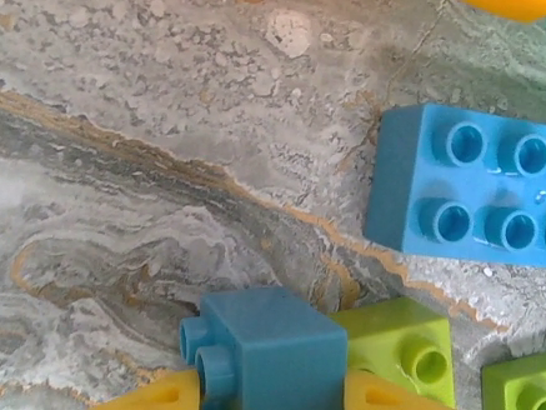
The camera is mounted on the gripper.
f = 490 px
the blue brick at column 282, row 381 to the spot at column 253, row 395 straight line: 0.5 cm
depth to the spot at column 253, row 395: 7.7 cm
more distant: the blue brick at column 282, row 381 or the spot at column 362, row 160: The spot at column 362, row 160
